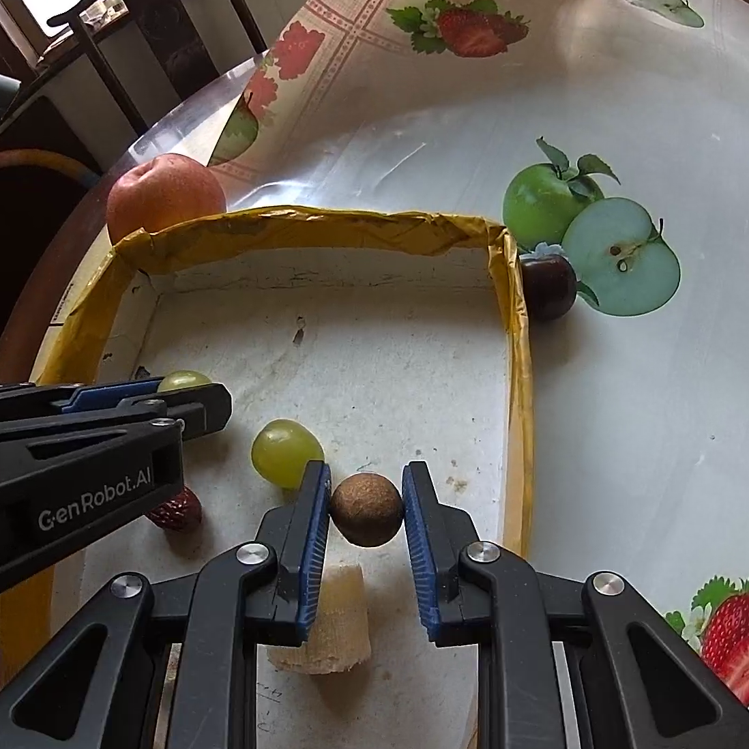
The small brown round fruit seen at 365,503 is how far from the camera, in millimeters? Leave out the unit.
107
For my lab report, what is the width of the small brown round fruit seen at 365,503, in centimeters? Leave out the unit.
1.9
